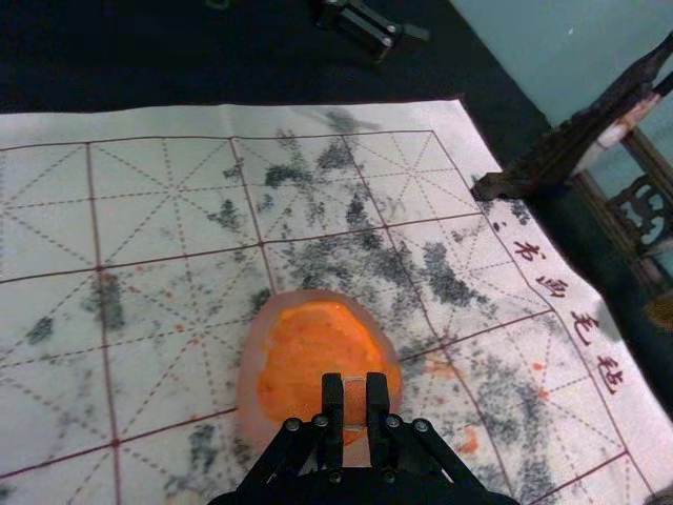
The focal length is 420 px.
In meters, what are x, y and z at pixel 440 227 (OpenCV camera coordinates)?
(0.086, -0.020, 0.334)

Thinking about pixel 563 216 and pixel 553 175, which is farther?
pixel 563 216

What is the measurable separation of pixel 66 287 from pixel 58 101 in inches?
6.03

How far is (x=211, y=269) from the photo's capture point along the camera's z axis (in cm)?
26.2

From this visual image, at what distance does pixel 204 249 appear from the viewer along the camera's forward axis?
0.268 metres

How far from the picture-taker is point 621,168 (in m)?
0.332

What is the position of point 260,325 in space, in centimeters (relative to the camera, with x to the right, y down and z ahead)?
(-4.2, 4.2, 23.7)

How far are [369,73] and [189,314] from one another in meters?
0.308

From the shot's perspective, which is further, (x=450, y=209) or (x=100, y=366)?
(x=450, y=209)

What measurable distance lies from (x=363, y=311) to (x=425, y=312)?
0.178ft

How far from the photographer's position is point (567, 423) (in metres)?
0.265

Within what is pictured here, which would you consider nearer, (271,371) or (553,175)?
(271,371)

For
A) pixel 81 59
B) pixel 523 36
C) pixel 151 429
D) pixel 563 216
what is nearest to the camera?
pixel 151 429

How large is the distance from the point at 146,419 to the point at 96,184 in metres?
0.156

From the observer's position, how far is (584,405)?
0.274 metres

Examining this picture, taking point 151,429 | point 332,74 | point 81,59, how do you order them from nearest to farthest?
point 151,429
point 81,59
point 332,74

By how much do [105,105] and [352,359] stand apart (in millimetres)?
258

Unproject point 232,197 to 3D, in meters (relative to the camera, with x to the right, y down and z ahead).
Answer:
(-0.072, -0.039, 0.294)

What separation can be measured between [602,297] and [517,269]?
71 mm

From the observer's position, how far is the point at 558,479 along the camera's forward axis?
246mm

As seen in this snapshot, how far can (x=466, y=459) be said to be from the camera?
0.236 meters

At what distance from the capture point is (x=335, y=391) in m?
0.147

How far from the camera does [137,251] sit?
0.254m
